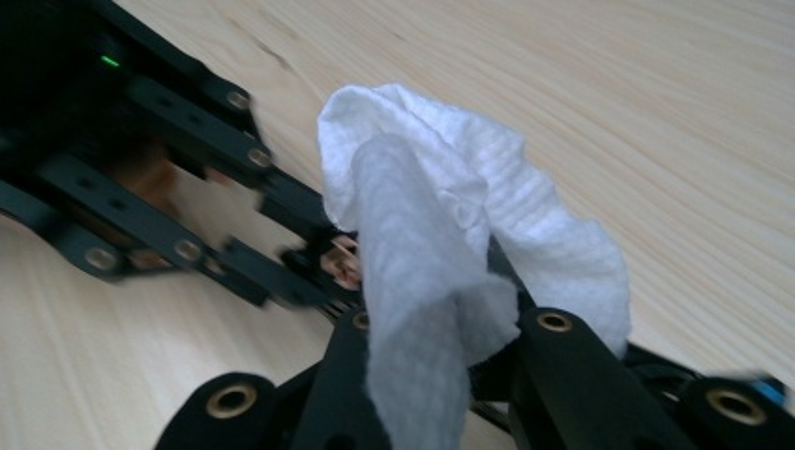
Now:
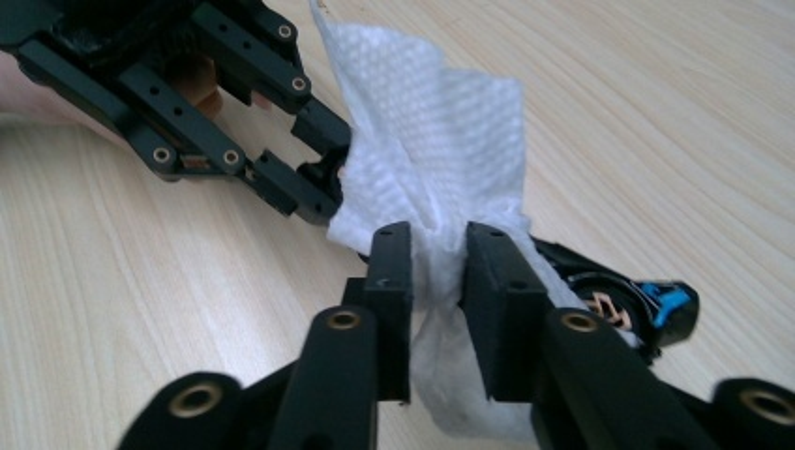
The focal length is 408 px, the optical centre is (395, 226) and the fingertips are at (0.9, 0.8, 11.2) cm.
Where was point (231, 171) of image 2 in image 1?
[188, 265]
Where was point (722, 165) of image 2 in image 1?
[723, 190]
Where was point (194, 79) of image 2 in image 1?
[141, 159]
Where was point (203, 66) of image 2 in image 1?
[150, 144]
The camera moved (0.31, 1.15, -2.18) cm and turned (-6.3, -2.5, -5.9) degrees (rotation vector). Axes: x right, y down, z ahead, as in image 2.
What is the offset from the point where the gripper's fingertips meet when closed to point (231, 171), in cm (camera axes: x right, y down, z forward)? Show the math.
In image 1: (188, 265)
Lens distortion: small
Without the rotation = (188, 265) rotated by (6.3, 2.5, 5.9) degrees = (210, 200)
Disparity in y = 200 - 171 = 29 px
Pixels from centre = 200 - 226 = -26 px
Depth = (focal length * move down - pixels from centre * move ahead) / disparity = (408 * 1.15 - (-26) * (-2.18)) / 29 = (469.2 - 56.68) / 29 = 412.52 / 29 = 14.2 cm
Right of the camera = (x - centre x) * depth / focal length = (231 - 395) * 14.2 / 408 = -5.7 cm
Down from the camera = (y - centre y) * depth / focal length = (171 - 226) * 14.2 / 408 = -1.9 cm
From the fingertips = (right, down, depth) - fingertips = (-5.7, -1.9, 14.2) - (0.9, 0.8, 11.2) = (-6.6, -2.7, 3.0) cm
Between the fingers? no
